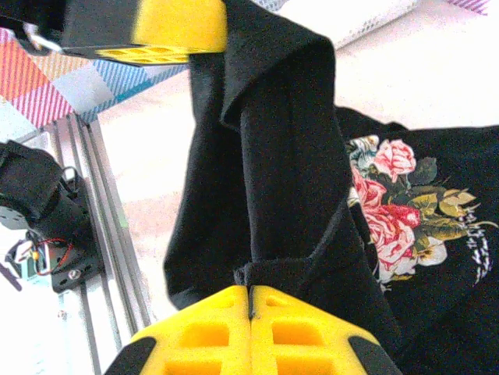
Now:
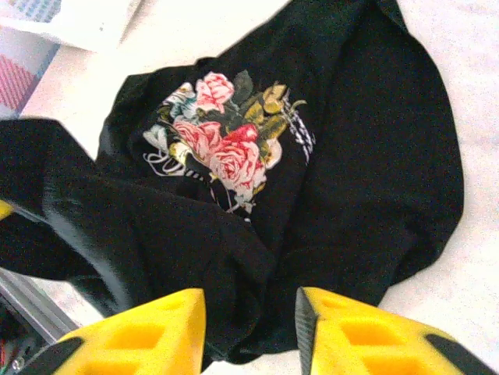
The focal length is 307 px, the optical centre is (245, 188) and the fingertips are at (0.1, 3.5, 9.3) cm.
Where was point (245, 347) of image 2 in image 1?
out of view
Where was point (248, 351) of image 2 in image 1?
out of view
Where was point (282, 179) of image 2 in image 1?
[435, 284]
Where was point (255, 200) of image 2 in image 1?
[393, 286]
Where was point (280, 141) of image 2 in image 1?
[447, 247]
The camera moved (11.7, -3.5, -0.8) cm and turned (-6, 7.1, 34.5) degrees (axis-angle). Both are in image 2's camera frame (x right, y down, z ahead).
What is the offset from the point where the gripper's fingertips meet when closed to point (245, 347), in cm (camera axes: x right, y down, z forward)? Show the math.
In image 1: out of view, so can't triangulate
Estimated depth ≈ 27.9 cm
Right of the camera = (x - centre x) * depth / focal length = (245 - 245) * 27.9 / 307 = 0.0 cm
Down from the camera = (y - centre y) * depth / focal length = (347 - 188) * 27.9 / 307 = 14.4 cm
From the fingertips = (right, down, depth) - fingertips = (0.0, 14.4, 27.9) - (0.1, 3.5, 9.3) = (-0.1, 10.9, 18.6) cm
Between the fingers? no
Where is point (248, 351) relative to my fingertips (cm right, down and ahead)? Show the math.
In image 1: out of view, so can't triangulate
Estimated depth ≈ 28.0 cm
Right of the camera ≈ 0.2 cm
Down from the camera ≈ 15.0 cm
From the fingertips = (right, down, depth) - fingertips = (0.2, 15.0, 28.0) - (0.1, 3.5, 9.3) = (0.1, 11.5, 18.7) cm
Between the fingers? no
